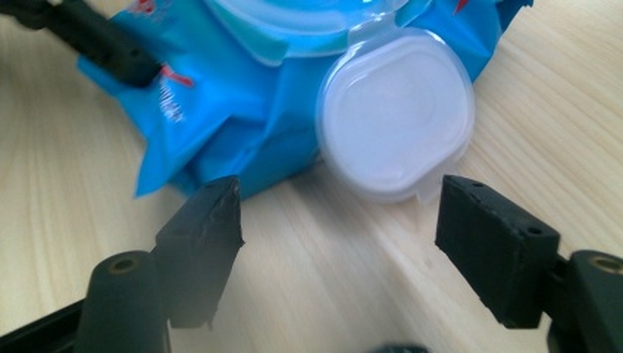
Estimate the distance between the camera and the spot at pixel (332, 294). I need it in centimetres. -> 13.4 cm
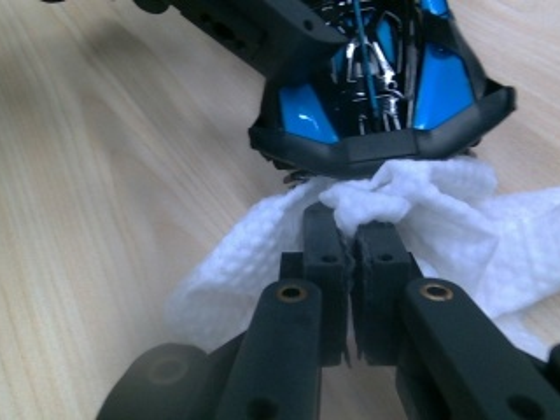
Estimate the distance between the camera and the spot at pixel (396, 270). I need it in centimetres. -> 6.6 cm
